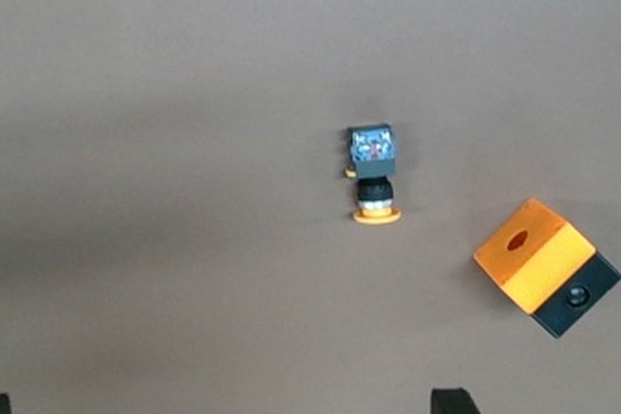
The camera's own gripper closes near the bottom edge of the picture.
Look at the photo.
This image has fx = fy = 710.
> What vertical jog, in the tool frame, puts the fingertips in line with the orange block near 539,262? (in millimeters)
down by 71 mm
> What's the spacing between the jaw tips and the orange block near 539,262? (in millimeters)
427 mm
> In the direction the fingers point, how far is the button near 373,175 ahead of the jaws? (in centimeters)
40.0 cm
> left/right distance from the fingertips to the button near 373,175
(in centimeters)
right by 9.7 cm
